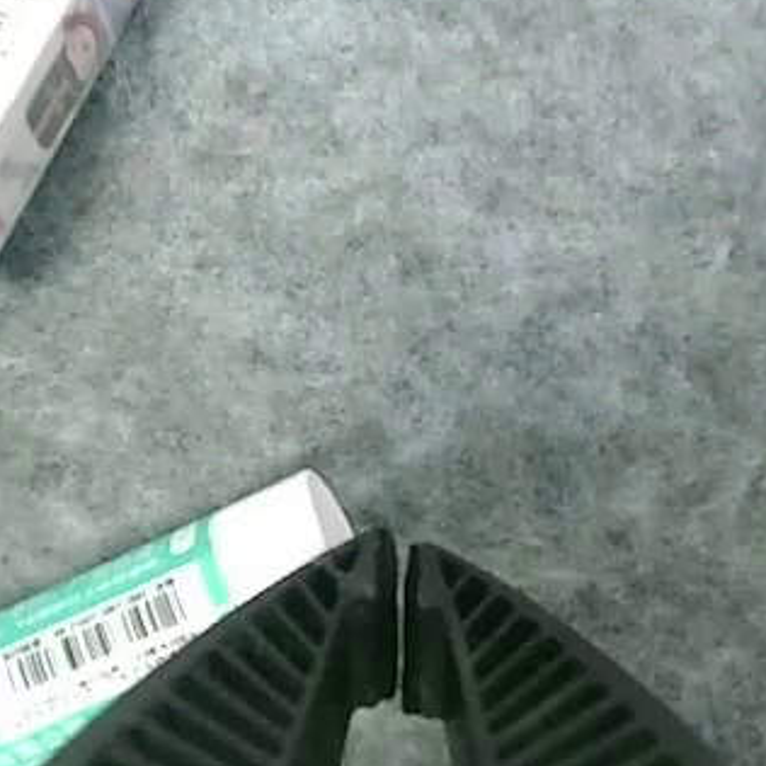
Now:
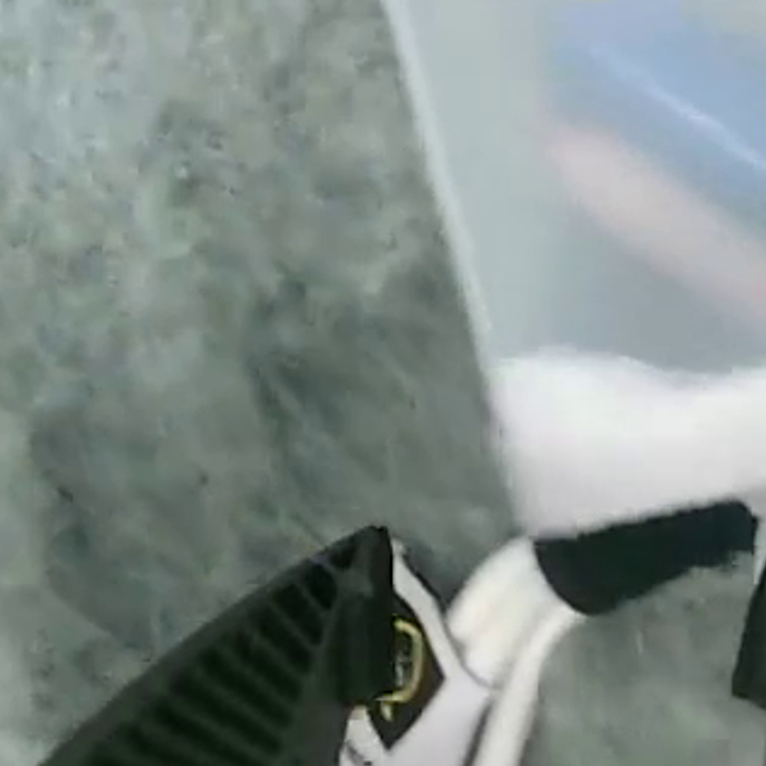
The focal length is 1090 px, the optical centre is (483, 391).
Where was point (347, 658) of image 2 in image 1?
on the gripper
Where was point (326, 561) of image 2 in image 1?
on the gripper
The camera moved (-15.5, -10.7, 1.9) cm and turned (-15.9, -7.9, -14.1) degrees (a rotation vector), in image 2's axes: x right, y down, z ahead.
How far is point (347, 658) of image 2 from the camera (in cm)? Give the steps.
Same point in image 1: it moves with the camera, so can't triangulate
Estimated depth ≈ 11.4 cm
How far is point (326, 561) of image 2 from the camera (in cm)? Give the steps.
Same point in image 1: it moves with the camera, so can't triangulate
Estimated depth ≈ 11.9 cm
